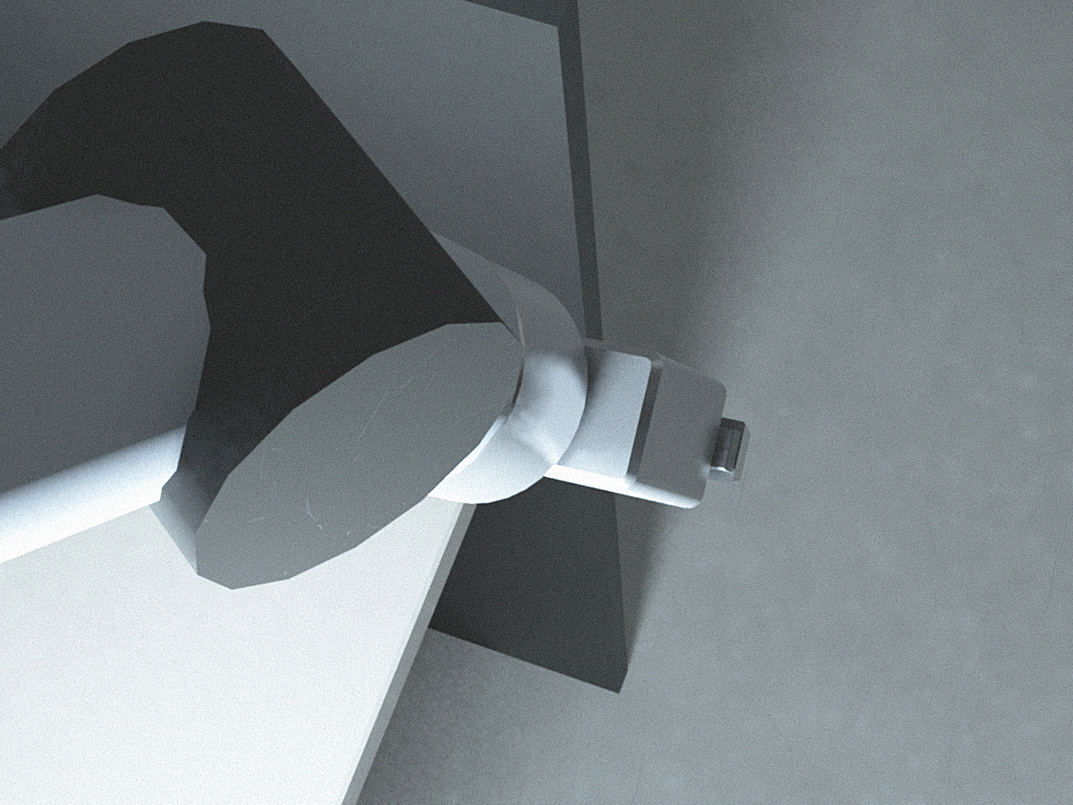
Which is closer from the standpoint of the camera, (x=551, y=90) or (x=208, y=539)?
(x=208, y=539)

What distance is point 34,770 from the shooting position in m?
0.86

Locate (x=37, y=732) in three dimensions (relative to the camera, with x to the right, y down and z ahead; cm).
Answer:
(-20.8, 13.7, 87.0)

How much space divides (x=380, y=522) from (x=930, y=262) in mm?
1319

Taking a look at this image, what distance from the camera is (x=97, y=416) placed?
38.7 centimetres

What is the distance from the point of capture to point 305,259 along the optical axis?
1.335 feet

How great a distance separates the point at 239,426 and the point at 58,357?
0.04 m

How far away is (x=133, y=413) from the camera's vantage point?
393 millimetres

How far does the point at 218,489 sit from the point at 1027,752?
126.2cm

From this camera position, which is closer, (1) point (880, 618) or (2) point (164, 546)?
(2) point (164, 546)

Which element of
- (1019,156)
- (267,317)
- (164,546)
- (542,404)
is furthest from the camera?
(1019,156)

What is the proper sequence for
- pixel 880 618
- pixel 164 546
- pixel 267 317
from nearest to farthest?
1. pixel 267 317
2. pixel 164 546
3. pixel 880 618

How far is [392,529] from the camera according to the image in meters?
0.90

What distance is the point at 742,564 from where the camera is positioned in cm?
163.4

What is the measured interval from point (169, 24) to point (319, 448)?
49.2 cm

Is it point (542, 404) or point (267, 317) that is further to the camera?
point (542, 404)

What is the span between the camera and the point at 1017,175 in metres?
1.75

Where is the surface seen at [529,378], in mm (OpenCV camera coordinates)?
(-2, -6, 503)

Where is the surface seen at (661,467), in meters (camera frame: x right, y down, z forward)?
(0.032, 0.017, 0.540)

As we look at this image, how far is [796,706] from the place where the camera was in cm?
158.8

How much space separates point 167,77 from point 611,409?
0.16m

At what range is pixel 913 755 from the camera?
1568 mm

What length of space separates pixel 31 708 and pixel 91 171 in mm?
503
